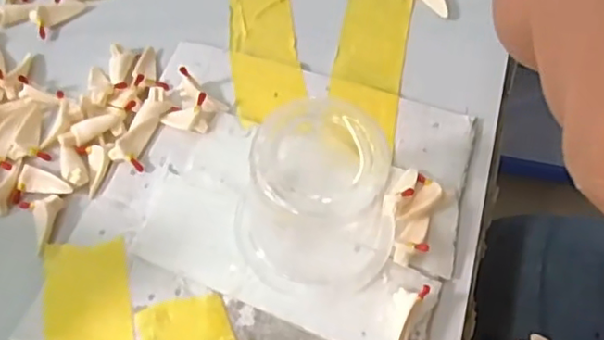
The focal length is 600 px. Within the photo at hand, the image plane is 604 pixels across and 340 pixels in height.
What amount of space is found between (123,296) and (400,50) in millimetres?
104

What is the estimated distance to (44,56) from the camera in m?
0.182

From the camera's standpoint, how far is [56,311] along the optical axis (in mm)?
140

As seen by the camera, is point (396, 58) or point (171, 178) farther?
point (396, 58)

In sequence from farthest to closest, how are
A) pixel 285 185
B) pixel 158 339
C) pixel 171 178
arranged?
pixel 171 178 → pixel 158 339 → pixel 285 185

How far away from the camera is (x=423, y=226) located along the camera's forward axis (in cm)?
14.8

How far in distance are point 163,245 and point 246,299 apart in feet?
0.081

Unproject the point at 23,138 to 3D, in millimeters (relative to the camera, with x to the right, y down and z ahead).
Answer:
(-75, -9, 163)

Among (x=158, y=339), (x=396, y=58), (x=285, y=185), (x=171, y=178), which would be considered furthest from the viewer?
(x=396, y=58)

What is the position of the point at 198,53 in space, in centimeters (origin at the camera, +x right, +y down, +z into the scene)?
(-3.1, -3.5, 17.9)

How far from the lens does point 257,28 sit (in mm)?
186

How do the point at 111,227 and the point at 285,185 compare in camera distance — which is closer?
the point at 285,185

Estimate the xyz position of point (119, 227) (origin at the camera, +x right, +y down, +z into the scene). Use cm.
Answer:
(-4.6, 1.4, 15.1)

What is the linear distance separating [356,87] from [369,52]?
0.049ft

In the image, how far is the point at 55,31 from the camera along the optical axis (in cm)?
18.5

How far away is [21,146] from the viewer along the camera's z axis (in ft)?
0.530

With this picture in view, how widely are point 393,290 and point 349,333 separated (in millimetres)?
14

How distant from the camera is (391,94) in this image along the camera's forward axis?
0.561 ft

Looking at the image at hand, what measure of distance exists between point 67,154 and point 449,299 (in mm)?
106

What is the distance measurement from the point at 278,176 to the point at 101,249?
0.190 ft

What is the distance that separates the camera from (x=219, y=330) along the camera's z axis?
0.138 m

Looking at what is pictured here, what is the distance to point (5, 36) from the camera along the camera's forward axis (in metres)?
0.185
